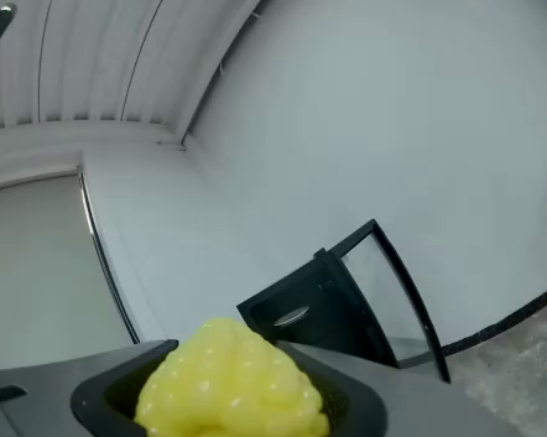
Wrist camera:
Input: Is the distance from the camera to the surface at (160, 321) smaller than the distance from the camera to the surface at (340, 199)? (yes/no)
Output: Yes.
